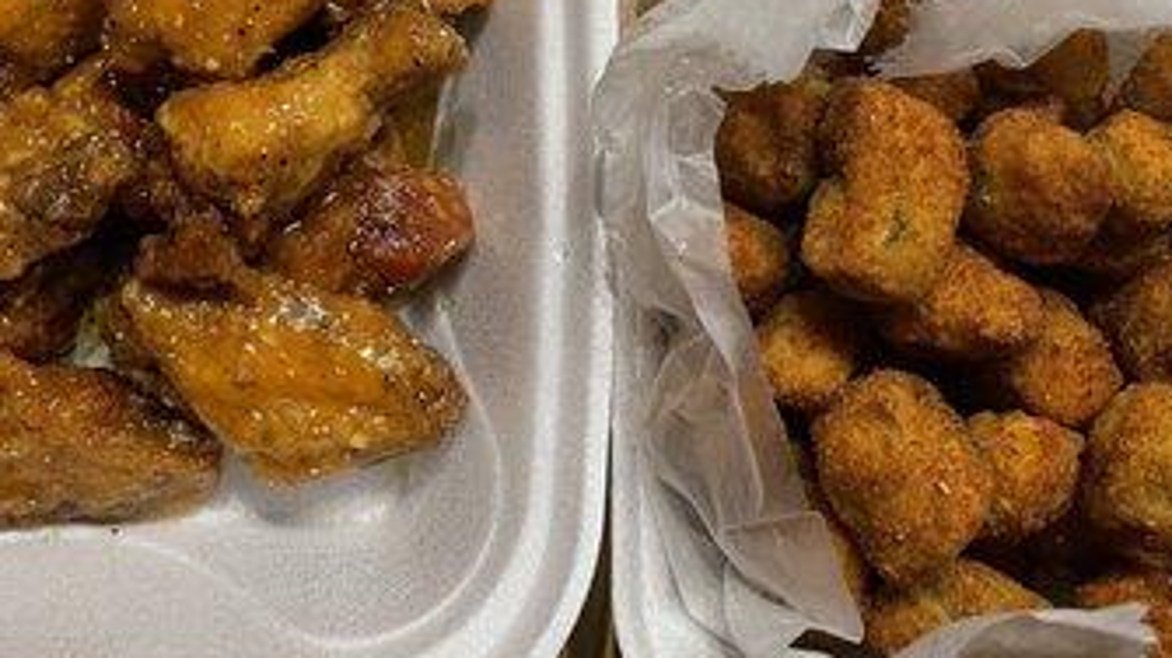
- the fried okra at (883, 194) maximum length: 4.3 cm.
- the fried okra at (883, 194) grasp width: 2.9 cm.
- measured depth of the fried okra at (883, 194): 51.6 cm.
